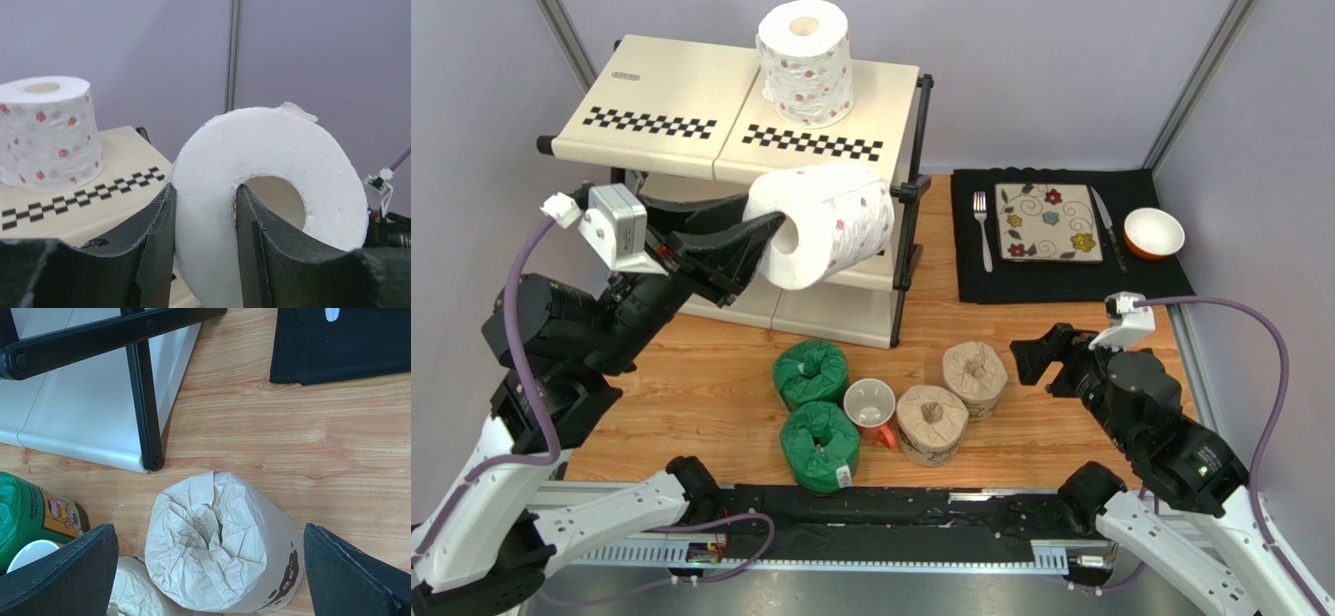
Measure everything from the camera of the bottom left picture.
(1) Follow the gripper's pointing line: does it get within 5 cm of the tan rolls at (219, 544)?
1: Yes
2: No
Solution: 2
(2) The tan rolls at (219, 544) — depth?
1: 27.8 cm
2: 13.8 cm
3: 19.6 cm
Solution: 1
